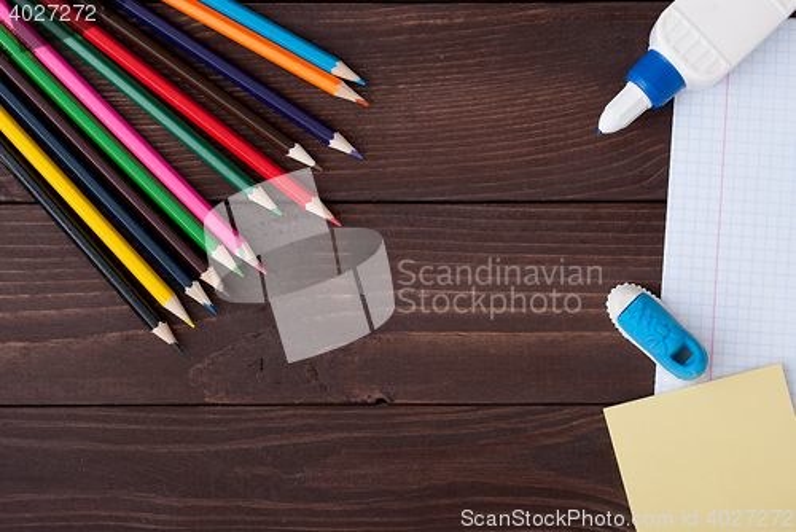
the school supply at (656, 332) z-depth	262 millimeters.
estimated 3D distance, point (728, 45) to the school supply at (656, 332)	121 millimeters.
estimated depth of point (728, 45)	260 millimeters.
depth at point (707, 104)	274 millimeters.
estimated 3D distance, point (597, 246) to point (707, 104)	77 millimeters.
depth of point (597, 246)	277 millimeters.
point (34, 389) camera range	285 millimeters.
